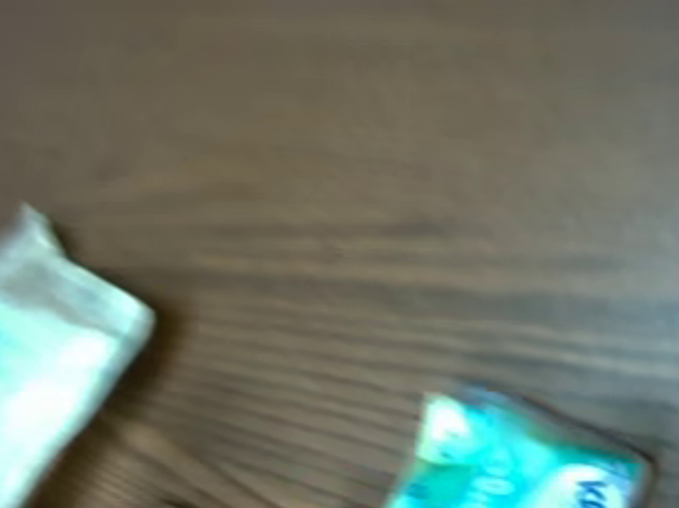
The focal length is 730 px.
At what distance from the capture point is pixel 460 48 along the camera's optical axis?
0.928 feet

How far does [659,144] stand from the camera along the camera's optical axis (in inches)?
9.25

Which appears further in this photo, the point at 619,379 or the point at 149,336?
the point at 149,336

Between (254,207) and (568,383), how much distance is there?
15.8 centimetres

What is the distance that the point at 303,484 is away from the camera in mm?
289

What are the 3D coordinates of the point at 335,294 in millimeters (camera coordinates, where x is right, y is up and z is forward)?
(-1, -17, 296)

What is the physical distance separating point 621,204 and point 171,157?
0.707ft

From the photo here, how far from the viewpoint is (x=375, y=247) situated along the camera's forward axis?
28.9cm

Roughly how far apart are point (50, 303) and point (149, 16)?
0.509ft

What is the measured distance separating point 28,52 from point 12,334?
0.612 ft

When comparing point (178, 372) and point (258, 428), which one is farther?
point (178, 372)

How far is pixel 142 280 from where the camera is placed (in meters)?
0.358

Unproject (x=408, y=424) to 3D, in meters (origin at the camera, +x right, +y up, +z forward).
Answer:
(0.026, -0.064, 0.268)

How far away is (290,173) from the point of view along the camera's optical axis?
1.047 ft

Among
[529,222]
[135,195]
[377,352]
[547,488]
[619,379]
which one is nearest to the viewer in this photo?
[547,488]

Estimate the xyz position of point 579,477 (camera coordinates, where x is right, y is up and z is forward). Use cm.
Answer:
(6.9, -6.5, 20.1)

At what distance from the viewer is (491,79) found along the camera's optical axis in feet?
0.896

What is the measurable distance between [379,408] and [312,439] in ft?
0.110

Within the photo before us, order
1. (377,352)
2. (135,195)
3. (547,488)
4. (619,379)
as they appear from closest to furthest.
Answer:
(547,488)
(619,379)
(377,352)
(135,195)

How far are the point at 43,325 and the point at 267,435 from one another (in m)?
0.112

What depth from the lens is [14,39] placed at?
45.0cm

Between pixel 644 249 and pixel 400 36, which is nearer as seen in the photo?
pixel 644 249

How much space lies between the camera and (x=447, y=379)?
26.3 centimetres
